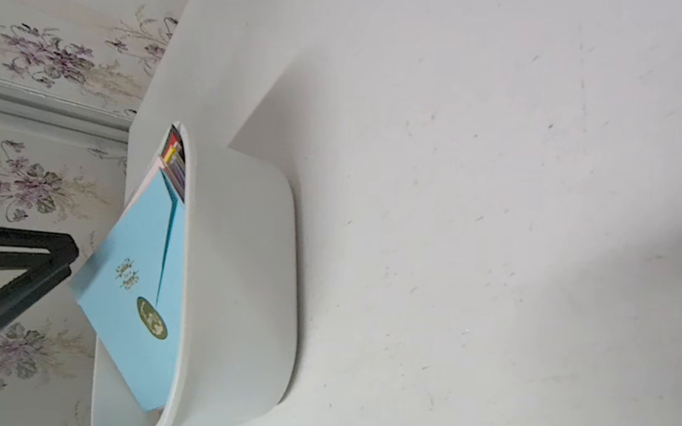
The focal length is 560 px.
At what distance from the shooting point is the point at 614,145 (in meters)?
0.156

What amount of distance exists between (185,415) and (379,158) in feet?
0.478

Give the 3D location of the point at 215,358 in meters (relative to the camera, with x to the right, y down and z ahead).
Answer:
(-0.057, 0.066, 0.276)

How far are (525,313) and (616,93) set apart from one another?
6.9 centimetres

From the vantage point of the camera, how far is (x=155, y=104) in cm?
77.5

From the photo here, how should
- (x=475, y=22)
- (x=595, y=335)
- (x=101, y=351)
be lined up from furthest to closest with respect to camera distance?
(x=101, y=351), (x=475, y=22), (x=595, y=335)

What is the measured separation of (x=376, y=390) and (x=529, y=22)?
5.94 inches

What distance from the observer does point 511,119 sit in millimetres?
197

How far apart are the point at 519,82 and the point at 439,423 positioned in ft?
0.392

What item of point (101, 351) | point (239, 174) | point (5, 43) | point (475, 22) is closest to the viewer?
point (475, 22)

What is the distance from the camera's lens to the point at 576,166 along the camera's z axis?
0.167 m

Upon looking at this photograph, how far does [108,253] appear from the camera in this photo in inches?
15.86

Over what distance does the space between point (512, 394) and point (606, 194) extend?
0.219 ft

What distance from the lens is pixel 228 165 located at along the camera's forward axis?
315 millimetres

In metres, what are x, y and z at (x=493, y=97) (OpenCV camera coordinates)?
(0.058, -0.040, 0.208)

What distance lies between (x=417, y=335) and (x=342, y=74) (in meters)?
0.155

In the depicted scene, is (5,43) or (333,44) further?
(5,43)

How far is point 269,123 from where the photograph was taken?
1.340 feet

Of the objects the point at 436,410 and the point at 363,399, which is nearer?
the point at 436,410

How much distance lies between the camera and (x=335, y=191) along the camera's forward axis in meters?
0.305

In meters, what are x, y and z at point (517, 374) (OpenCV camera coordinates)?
(0.058, 0.049, 0.172)

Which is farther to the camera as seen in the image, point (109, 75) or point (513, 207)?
point (109, 75)

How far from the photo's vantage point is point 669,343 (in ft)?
0.426
